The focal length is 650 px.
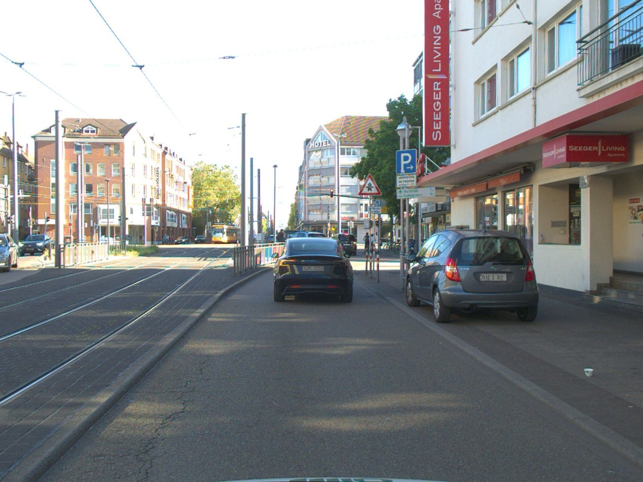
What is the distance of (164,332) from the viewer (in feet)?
31.8

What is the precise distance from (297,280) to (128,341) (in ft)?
18.8

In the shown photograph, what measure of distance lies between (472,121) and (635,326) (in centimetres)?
1426

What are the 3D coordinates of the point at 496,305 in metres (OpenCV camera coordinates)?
(2.97, 1.04, 11.11)

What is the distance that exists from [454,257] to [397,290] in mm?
6706

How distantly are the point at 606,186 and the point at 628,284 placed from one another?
83.3 inches

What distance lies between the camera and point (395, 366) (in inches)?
304

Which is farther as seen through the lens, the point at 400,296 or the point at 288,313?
the point at 400,296

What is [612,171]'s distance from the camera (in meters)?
14.2

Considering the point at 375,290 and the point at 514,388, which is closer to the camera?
the point at 514,388

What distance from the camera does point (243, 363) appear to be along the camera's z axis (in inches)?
309

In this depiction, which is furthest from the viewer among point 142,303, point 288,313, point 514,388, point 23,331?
point 142,303

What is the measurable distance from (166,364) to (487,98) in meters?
21.4

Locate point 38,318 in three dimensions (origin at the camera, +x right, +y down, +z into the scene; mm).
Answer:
(-5031, 1312, 11448)

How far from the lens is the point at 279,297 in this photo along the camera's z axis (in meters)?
14.7

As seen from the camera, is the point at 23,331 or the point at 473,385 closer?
the point at 473,385

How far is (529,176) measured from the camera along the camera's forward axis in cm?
1835

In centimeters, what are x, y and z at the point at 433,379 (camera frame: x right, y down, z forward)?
(121, 142, 701)

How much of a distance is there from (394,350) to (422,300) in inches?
204

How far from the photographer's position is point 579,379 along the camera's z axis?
694 centimetres

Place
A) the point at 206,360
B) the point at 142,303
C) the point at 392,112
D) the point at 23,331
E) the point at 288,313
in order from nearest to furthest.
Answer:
the point at 206,360
the point at 23,331
the point at 288,313
the point at 142,303
the point at 392,112

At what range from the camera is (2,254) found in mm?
26149

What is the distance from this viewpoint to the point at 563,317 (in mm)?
11917
